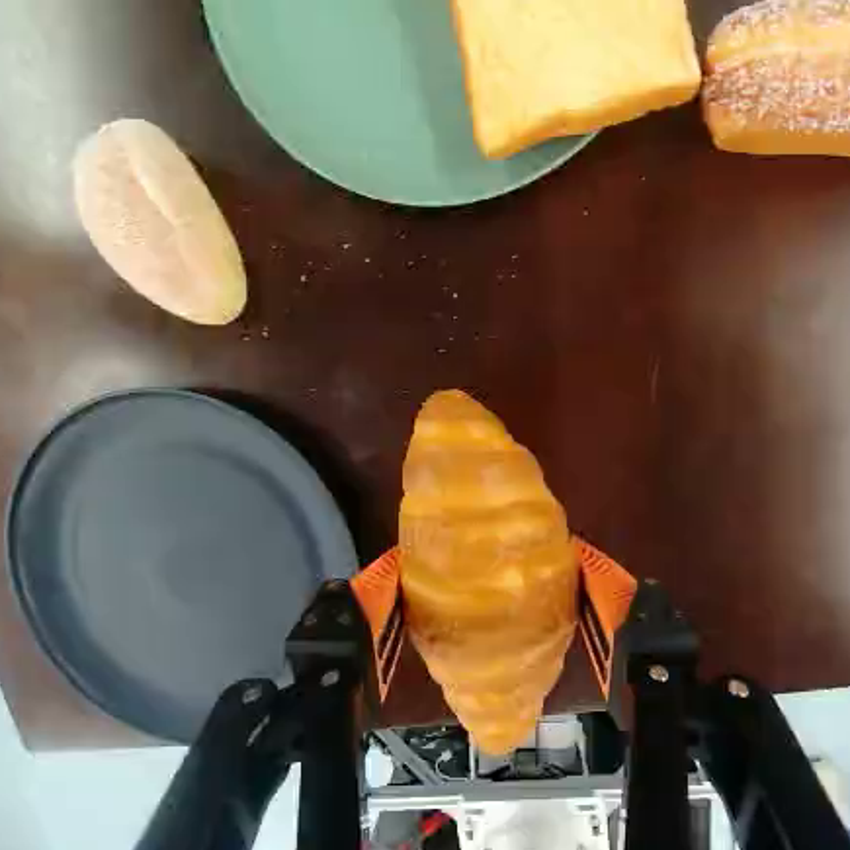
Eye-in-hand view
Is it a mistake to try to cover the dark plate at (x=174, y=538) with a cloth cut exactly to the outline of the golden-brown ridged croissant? yes
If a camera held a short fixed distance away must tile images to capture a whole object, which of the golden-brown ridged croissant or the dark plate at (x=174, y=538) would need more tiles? the dark plate
